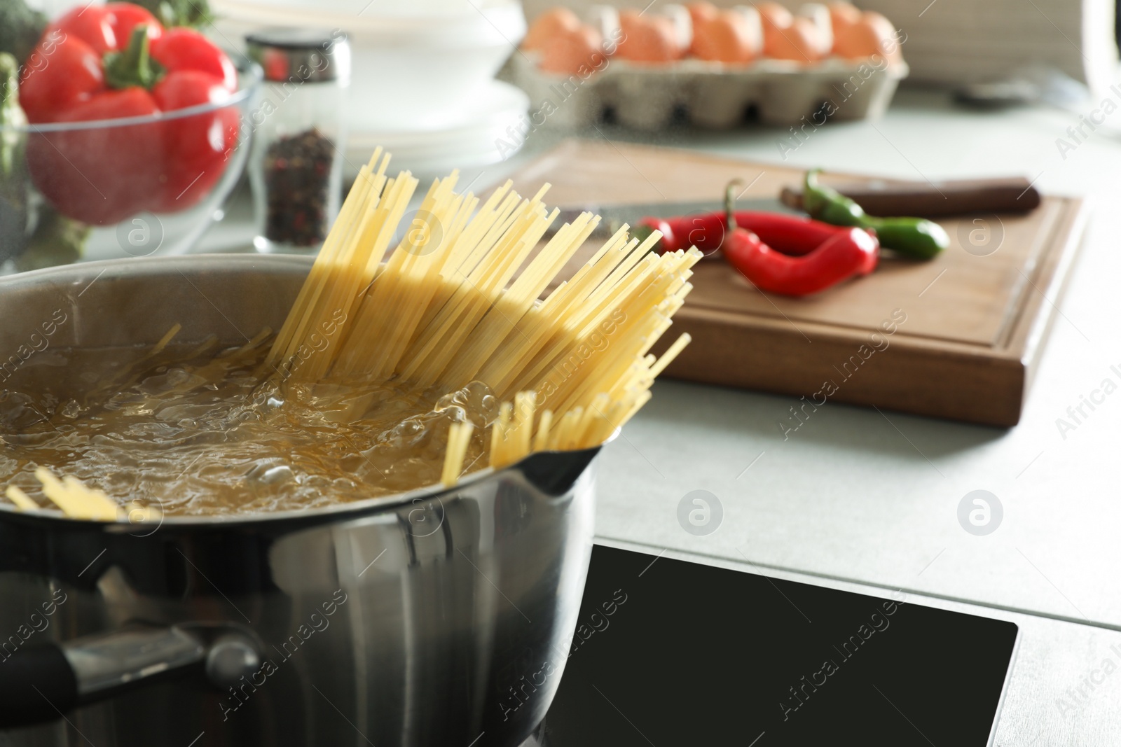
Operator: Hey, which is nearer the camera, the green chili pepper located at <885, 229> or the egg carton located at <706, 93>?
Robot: green chili pepper
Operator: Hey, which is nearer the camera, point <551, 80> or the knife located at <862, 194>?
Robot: knife located at <862, 194>
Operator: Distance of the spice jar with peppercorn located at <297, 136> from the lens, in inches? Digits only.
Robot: 31.9
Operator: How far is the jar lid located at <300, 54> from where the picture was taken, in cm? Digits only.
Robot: 79.0
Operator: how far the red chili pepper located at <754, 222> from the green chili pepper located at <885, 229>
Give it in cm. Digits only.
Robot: 6.3
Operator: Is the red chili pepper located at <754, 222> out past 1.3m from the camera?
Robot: Nope
